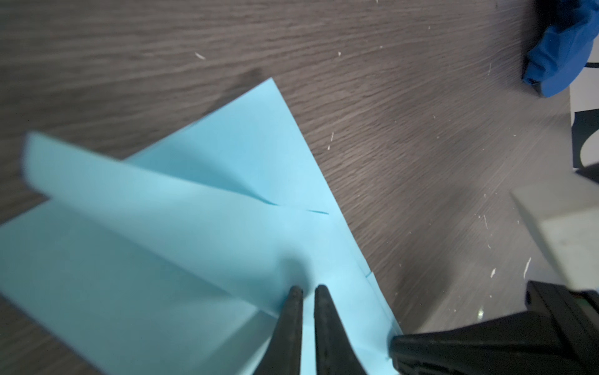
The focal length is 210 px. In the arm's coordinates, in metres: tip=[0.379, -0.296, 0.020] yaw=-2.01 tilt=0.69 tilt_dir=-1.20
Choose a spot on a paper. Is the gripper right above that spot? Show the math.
Paper: at (227, 233)
Where the gripper would land: (299, 295)
Gap right in the image ≈ -0.032 m
Gap up in the image ≈ 0.031 m
Image right, in the arm's axes = (cos(yaw), sin(yaw)) = (cos(-2.01), sin(-2.01)) = (-0.425, -0.905)
Image up, in the arm's axes = (-sin(yaw), cos(yaw)) = (0.905, -0.425)
Move = gap right × image right + gap up × image up = -0.032 × (-0.425, -0.905) + 0.031 × (0.905, -0.425) = (0.042, 0.016) m
Goal = tip + move = (0.379, -0.296) + (0.042, 0.016) = (0.421, -0.280) m
Length of the move = √(0.042² + 0.016²) = 0.045 m
Lined up (within 0.02 m)? 0.045 ≥ 0.02, so no
